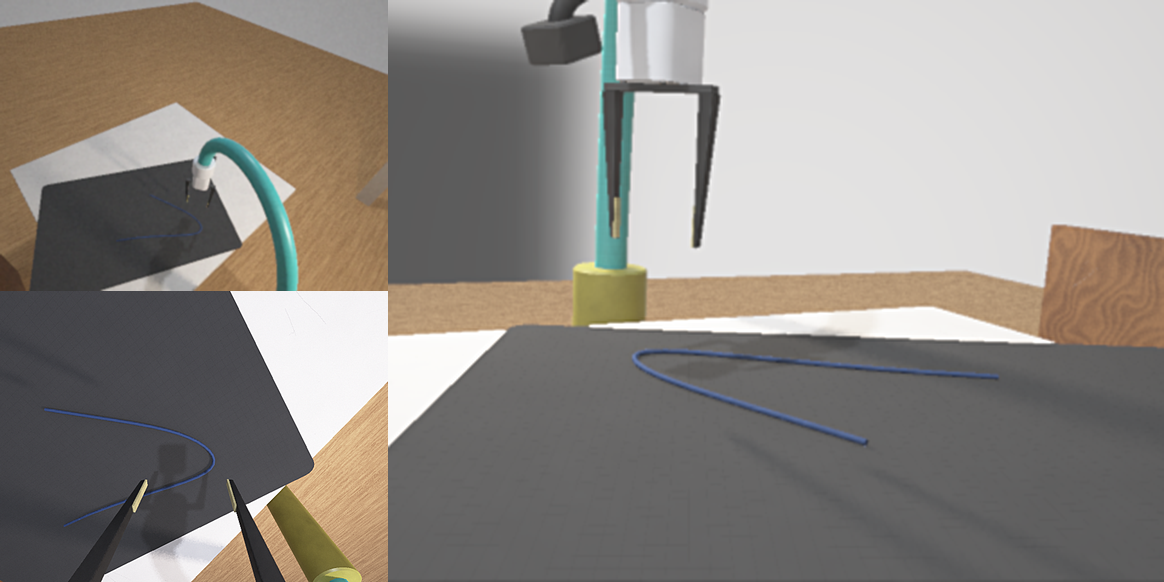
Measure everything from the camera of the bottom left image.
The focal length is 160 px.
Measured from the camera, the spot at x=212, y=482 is 26 centimeters away.
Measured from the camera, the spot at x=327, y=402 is 21 centimeters away.
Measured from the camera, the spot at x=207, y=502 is 27 centimeters away.
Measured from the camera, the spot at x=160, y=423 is 22 centimeters away.
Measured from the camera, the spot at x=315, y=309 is 18 centimeters away.
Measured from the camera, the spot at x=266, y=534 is 125 centimeters away.
